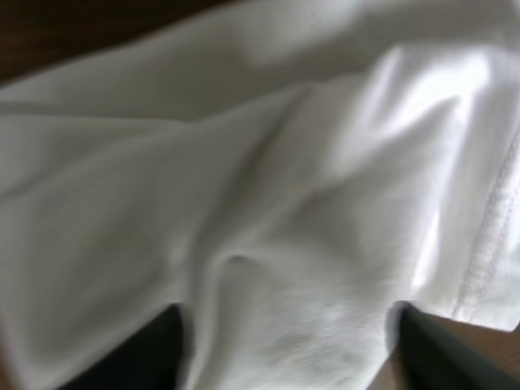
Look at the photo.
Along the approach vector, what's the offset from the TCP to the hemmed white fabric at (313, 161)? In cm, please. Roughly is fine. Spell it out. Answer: six centimetres
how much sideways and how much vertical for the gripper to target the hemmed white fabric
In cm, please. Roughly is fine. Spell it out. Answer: right by one centimetre, up by two centimetres
